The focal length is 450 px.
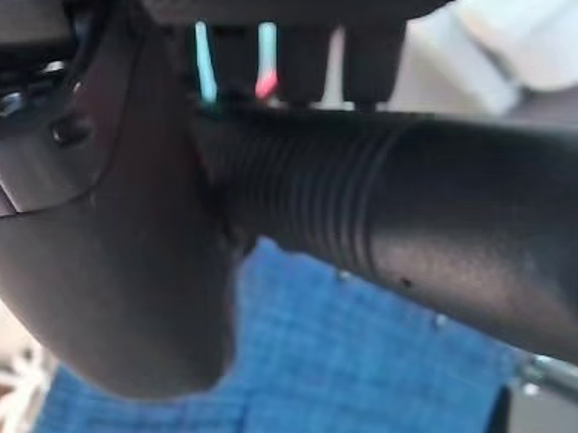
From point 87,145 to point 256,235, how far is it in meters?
0.039

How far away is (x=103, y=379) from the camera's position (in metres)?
0.072

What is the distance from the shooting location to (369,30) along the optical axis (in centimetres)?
10.3

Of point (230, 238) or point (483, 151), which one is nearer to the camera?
point (483, 151)

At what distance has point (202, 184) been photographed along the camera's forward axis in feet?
0.228

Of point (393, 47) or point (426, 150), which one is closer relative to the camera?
point (426, 150)

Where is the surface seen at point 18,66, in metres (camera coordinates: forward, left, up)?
(0.048, 0.031, 0.017)

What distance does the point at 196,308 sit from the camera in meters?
0.072

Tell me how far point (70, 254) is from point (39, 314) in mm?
13

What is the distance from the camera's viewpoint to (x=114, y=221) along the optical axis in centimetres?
5.6

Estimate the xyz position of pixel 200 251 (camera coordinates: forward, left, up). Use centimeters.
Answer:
(7.0, 1.4, -0.5)

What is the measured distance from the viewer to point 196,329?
0.073 meters

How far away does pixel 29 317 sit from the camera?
0.063 meters

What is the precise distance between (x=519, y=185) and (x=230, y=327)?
0.053 metres

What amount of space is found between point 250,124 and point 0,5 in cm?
4.3

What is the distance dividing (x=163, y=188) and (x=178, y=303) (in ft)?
0.062

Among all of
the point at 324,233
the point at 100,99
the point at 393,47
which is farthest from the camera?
the point at 393,47

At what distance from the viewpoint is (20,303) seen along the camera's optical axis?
2.39 inches

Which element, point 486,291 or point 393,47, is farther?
point 393,47

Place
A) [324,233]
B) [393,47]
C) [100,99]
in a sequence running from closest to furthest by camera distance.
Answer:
[100,99] < [324,233] < [393,47]

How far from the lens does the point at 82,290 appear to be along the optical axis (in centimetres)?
6.0

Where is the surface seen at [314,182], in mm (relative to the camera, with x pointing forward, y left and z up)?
(69, -4, 5)

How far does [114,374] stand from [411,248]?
0.162 feet
